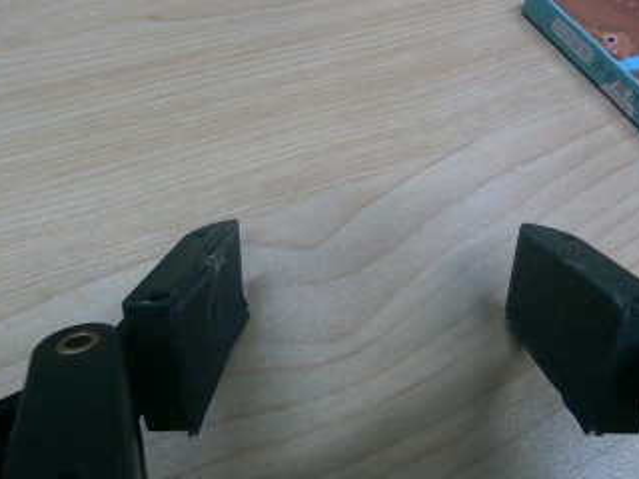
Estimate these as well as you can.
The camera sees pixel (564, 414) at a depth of 9.1 centimeters.
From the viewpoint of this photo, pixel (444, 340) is 10.0 centimeters away.
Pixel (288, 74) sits 14.4 centimeters from the camera.
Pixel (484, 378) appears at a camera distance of 9.6 centimeters.
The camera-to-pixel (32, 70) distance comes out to 14.9 centimeters.
